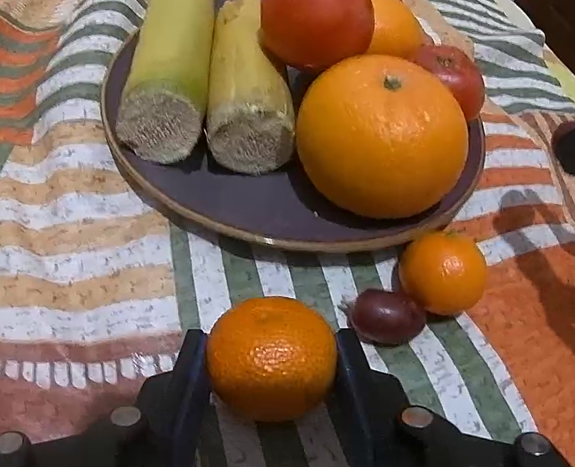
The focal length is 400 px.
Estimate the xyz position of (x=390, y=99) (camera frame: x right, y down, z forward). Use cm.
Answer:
(3.6, -4.6, 13.1)

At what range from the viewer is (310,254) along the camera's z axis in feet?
0.512

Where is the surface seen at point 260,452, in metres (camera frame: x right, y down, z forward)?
(-0.008, 0.068, 0.112)

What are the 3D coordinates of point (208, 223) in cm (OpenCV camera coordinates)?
(-2.8, -0.4, 14.2)

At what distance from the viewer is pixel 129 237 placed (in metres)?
0.147

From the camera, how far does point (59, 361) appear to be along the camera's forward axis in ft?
0.385

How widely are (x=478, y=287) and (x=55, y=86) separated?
8.44 inches

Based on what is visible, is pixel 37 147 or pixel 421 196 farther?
pixel 37 147

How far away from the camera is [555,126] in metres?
0.243

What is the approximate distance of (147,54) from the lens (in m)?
0.149

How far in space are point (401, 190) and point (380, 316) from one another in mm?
44

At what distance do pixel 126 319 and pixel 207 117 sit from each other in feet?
0.274

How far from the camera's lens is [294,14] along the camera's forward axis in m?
0.143

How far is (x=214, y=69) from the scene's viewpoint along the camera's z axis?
16.4 cm

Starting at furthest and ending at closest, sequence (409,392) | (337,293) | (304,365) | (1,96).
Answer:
(1,96) → (337,293) → (409,392) → (304,365)

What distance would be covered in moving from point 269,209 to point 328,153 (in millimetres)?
35

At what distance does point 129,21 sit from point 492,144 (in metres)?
0.227

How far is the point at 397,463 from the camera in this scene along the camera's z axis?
68 millimetres

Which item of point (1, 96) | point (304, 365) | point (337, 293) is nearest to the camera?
point (304, 365)

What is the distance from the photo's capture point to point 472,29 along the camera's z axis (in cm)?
29.1

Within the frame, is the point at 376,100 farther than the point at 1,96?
No

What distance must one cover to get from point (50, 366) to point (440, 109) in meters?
0.165

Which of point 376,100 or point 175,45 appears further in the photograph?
point 175,45
